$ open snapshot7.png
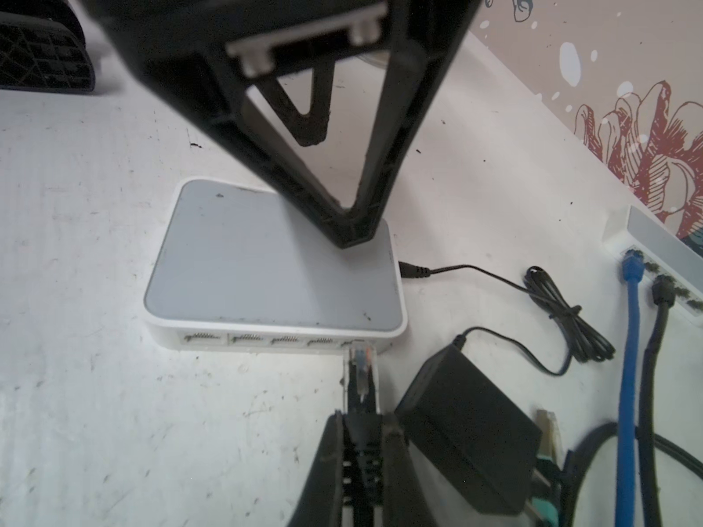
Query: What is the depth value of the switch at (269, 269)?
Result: The distance from the camera to the switch at (269, 269) is 12.4 centimetres.
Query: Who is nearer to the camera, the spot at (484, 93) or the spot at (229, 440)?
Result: For the spot at (484, 93) versus the spot at (229, 440), closer to the camera is the spot at (229, 440).
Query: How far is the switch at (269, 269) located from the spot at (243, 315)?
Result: The spot at (243, 315) lies at a distance from the switch at (269, 269) of about 2.1 centimetres.
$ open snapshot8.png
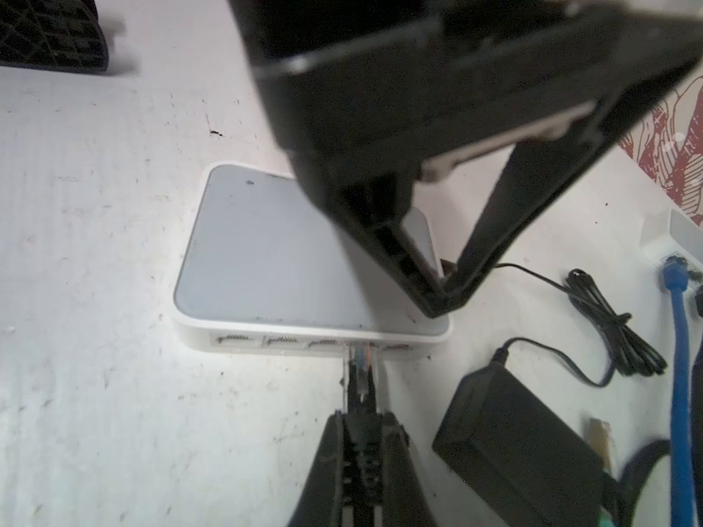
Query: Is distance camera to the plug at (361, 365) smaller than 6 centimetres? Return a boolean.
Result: false
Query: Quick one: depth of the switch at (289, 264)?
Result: Along the camera's viewing axis, the switch at (289, 264) is 11.0 centimetres out.
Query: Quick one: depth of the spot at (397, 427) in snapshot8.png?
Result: The estimated depth of the spot at (397, 427) in snapshot8.png from the camera is 8.3 centimetres.
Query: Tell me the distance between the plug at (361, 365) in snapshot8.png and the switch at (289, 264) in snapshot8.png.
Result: Straight-line distance, the plug at (361, 365) in snapshot8.png to the switch at (289, 264) in snapshot8.png: 4.3 centimetres.
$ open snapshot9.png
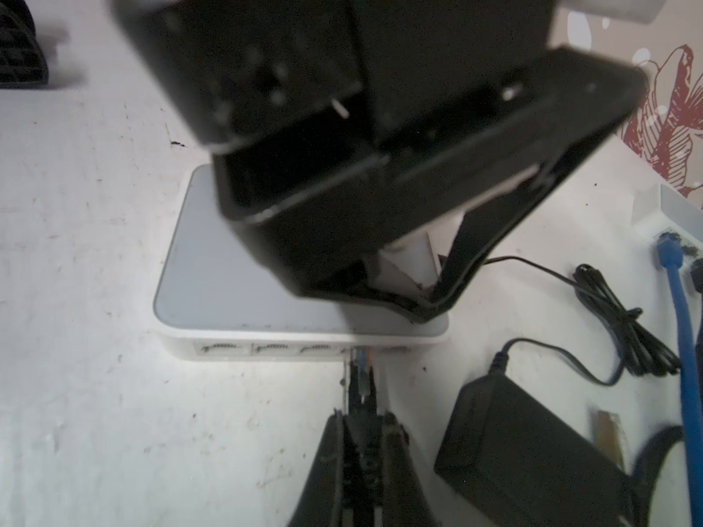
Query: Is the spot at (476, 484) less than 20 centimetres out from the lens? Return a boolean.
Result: true
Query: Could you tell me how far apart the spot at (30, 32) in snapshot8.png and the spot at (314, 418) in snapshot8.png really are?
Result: The distance of the spot at (30, 32) in snapshot8.png from the spot at (314, 418) in snapshot8.png is about 19.9 centimetres.
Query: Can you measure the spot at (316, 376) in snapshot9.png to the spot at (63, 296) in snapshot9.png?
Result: Between the spot at (316, 376) in snapshot9.png and the spot at (63, 296) in snapshot9.png, the distance is 8.8 centimetres.
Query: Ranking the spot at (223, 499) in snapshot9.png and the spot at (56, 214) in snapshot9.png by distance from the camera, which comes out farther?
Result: Of the spot at (223, 499) in snapshot9.png and the spot at (56, 214) in snapshot9.png, the one farther from the camera is the spot at (56, 214) in snapshot9.png.
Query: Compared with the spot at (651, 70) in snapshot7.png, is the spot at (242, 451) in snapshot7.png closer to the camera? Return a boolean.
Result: true
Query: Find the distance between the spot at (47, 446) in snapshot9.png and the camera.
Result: The distance from the camera to the spot at (47, 446) in snapshot9.png comes out to 8.3 centimetres.
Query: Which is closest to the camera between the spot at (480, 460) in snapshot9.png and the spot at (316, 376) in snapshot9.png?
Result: Out of the spot at (480, 460) in snapshot9.png and the spot at (316, 376) in snapshot9.png, closest to the camera is the spot at (480, 460) in snapshot9.png.
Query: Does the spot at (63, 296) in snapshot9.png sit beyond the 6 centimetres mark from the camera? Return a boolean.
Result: true
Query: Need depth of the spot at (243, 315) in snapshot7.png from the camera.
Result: The spot at (243, 315) in snapshot7.png has a depth from the camera of 11.0 centimetres.
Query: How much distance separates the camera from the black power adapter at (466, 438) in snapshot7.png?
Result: The image puts the black power adapter at (466, 438) in snapshot7.png at a depth of 11.1 centimetres.
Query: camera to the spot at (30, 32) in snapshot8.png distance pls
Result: The distance from the camera to the spot at (30, 32) in snapshot8.png comes out to 13.6 centimetres.
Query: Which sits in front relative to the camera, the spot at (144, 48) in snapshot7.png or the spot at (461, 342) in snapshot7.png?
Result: The spot at (144, 48) in snapshot7.png and the spot at (461, 342) in snapshot7.png differ in depth, and the closer of them is the spot at (144, 48) in snapshot7.png.
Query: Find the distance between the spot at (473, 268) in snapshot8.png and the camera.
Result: The spot at (473, 268) in snapshot8.png has a depth from the camera of 8.5 centimetres.
